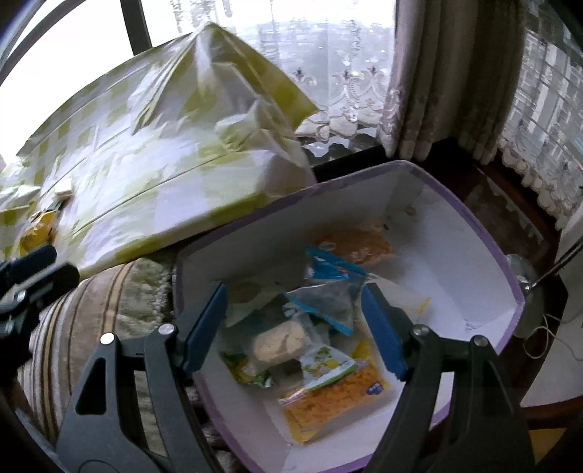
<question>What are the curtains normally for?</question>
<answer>They are used to cover a window and block light or give privacy.</answer>
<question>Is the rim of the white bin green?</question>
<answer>No, the rim of the white bin is purple.</answer>
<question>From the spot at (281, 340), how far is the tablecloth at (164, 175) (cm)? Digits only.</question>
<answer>22.9</answer>
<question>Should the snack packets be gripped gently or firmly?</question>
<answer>Gently</answer>
